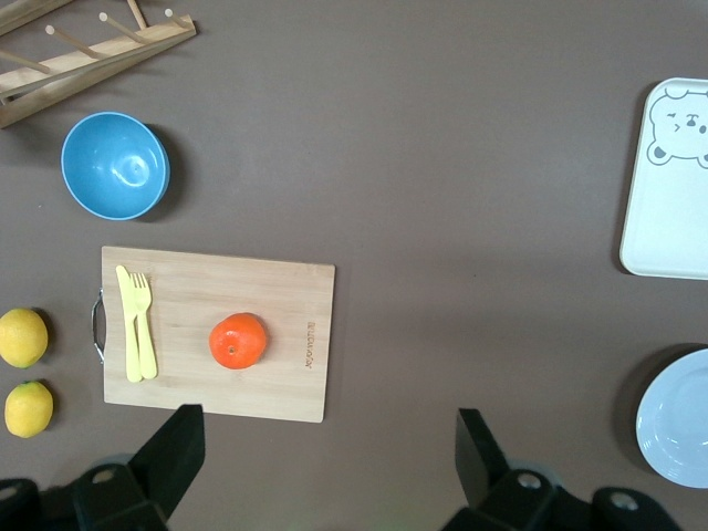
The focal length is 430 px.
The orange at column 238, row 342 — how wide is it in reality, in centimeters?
7.7 cm
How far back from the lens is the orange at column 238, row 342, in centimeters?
56.0 cm
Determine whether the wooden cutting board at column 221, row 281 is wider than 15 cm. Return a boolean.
true
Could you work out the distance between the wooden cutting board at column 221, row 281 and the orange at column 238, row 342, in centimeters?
9.7 cm
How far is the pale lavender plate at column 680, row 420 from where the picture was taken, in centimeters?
64.2 cm
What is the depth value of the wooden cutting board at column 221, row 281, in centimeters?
60.4 cm
